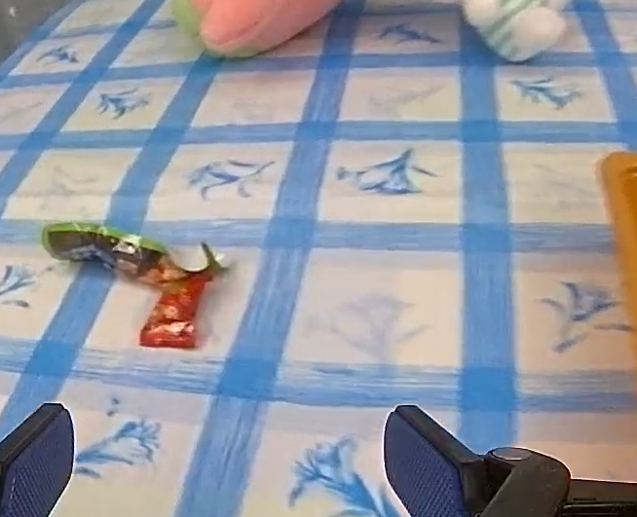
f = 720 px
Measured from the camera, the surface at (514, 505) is 8.3cm away.
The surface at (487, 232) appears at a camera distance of 42.2cm.
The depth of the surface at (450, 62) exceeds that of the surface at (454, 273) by 17.5cm.
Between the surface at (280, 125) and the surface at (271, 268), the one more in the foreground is the surface at (271, 268).
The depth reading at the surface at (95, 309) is 41.5cm.
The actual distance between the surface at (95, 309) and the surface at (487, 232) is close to 23.4cm.
